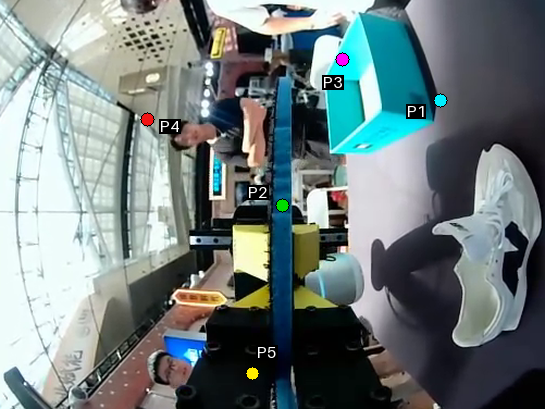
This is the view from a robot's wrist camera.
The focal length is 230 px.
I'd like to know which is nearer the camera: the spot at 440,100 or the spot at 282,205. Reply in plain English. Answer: Depth-wise, of the spot at 440,100 and the spot at 282,205, the nearer is the spot at 282,205.
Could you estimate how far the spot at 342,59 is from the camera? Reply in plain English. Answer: The distance between the camera and the spot at 342,59 comes out to 60.0 centimetres.
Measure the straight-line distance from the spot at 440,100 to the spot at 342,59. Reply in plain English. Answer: The Euclidean distance from the spot at 440,100 to the spot at 342,59 measures 37.5 centimetres.
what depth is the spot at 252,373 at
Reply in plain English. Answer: By my estimate, the spot at 252,373 is 6.0 centimetres from the camera.
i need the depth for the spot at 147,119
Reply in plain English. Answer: The z-distance from the camera to the spot at 147,119 is 541.9 centimetres.
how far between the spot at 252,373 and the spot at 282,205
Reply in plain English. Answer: In the real scene, the spot at 252,373 and the spot at 282,205 are separated by 6.1 centimetres, point to point.
